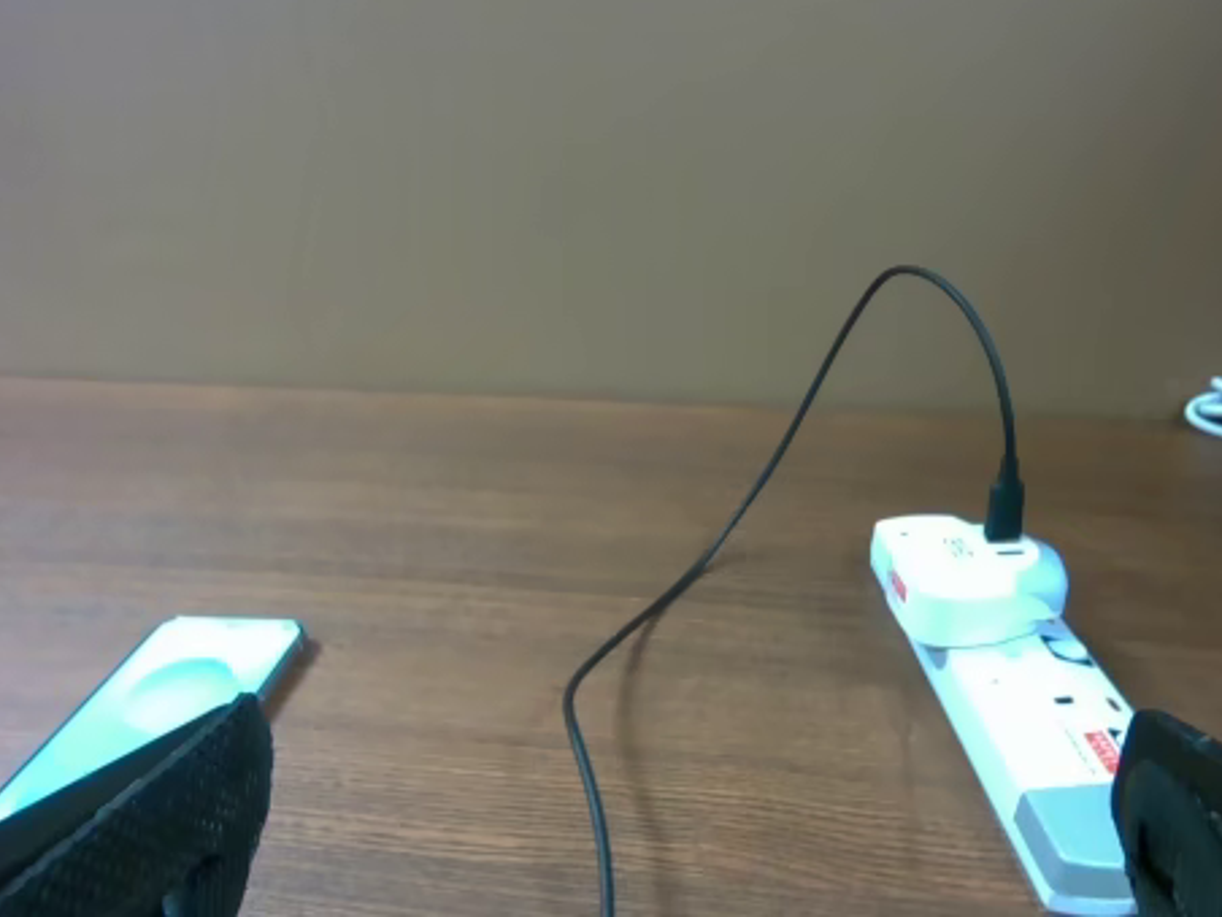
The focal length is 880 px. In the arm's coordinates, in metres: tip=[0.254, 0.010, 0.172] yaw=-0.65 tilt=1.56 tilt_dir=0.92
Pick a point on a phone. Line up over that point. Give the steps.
Phone: at (206, 658)
Where the gripper would land: below the picture
Error right in the picture ≈ -0.206 m
Error up in the picture ≈ 0.220 m
Picture right, in the arm's axes = (cos(yaw), sin(yaw)) = (cos(-0.65), sin(-0.65)) = (0.796, -0.605)
Picture up, in the arm's axes = (-sin(yaw), cos(yaw)) = (0.605, 0.796)
Move = error right * picture right + error up * picture up = -0.206 * (0.796, -0.605) + 0.220 * (0.605, 0.796) = (-0.031, 0.300) m
New position = tip + move = (0.254, 0.010) + (-0.031, 0.300) = (0.223, 0.310) m
Length of the move = sqrt((-0.031)^2 + 0.300^2) = 0.302 m
Lined up already (within 0.02 m)? 0.302 >= 0.02, so no
